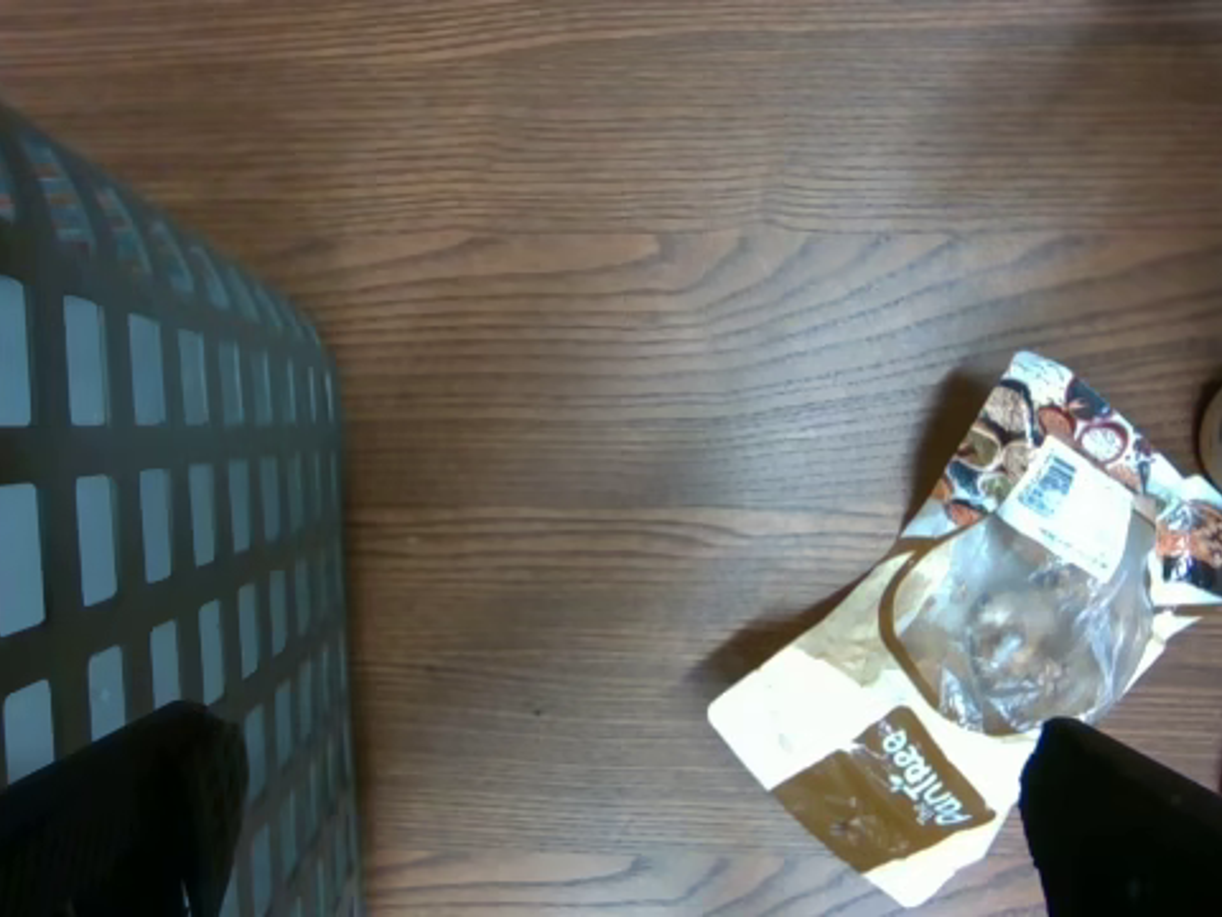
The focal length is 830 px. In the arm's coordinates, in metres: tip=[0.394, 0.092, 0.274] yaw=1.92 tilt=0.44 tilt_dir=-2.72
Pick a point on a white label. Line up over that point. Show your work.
White label: at (1065, 508)
Where the gripper would land: (642, 524)
Error right in the image ≈ 0.165 m
Error up in the image ≈ 0.014 m
Image right, in the arm's axes = (cos(yaw), sin(yaw)) = (cos(1.92), sin(1.92)) = (-0.342, 0.940)
Image up, in the arm's axes = (-sin(yaw), cos(yaw)) = (-0.940, -0.342)
Move = error right × image right + error up × image up = 0.165 × (-0.342, 0.940) + 0.014 × (-0.940, -0.342) = (-0.070, 0.150) m
Target = tip + move = (0.394, 0.092) + (-0.070, 0.150) = (0.324, 0.242) m
Length of the move = √((-0.070)² + 0.150²) = 0.166 m
Lined up already (within 0.02 m)? 0.166 ≥ 0.02, so no
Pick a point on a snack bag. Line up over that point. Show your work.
Snack bag: at (996, 632)
Where the gripper would land: (642, 524)
Error right in the image ≈ 0.146 m
Error up in the image ≈ -0.038 m
Image right, in the arm's axes = (cos(yaw), sin(yaw)) = (cos(1.92), sin(1.92)) = (-0.342, 0.940)
Image up, in the arm's axes = (-sin(yaw), cos(yaw)) = (-0.940, -0.342)
Move = error right × image right + error up × image up = 0.146 × (-0.342, 0.940) + (-0.038) × (-0.940, -0.342) = (-0.014, 0.150) m
Target = tip + move = (0.394, 0.092) + (-0.014, 0.150) = (0.380, 0.242) m
Length of the move = √((-0.014)² + 0.150²) = 0.151 m
Lined up already (within 0.02 m)? 0.151 ≥ 0.02, so no
